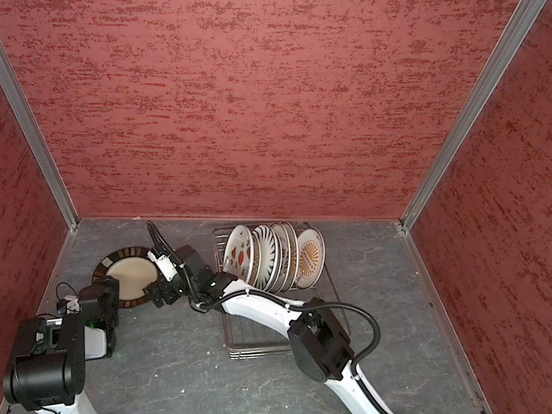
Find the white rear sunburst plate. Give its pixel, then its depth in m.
(311, 252), 1.011 m
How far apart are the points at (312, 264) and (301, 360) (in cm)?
42.2
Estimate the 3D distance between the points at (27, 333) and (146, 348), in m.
0.442
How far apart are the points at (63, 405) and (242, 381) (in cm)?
47.2
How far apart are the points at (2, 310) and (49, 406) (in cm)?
49.5
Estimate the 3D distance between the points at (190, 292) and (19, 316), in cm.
53.9
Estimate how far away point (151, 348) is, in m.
0.937
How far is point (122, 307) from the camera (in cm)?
99.4
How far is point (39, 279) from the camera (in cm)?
106.5
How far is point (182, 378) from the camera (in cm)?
88.6
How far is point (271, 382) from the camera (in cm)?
88.1
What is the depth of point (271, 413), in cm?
83.3
